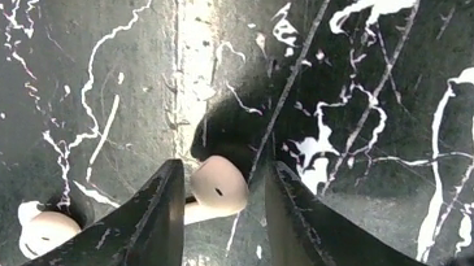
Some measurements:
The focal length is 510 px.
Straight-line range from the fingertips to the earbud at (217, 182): 0.4 centimeters.
